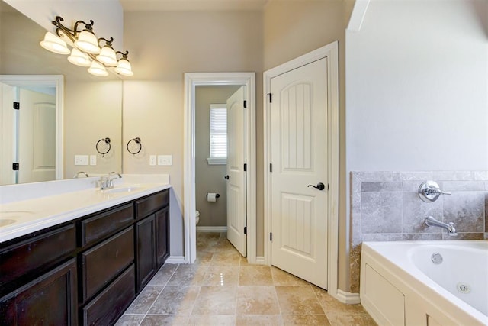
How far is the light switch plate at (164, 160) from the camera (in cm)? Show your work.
Edge pixels: (157, 160), (172, 160)
Actual size ≈ 16.2 cm
Size in pixels = 172 − 157 = 15 px
Focal length ≈ 200 px
Depth = focal length × actual size / size in pixels = 200 × 16.2 / 15 = 216.0 cm
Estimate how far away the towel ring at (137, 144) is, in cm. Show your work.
Edge pixels: (134, 137), (134, 155)
Actual size ≈ 18.7 cm
Size in pixels = 155 − 137 = 18 px
Depth = focal length × actual size / size in pixels = 200 × 18.7 / 18 = 207.8 cm
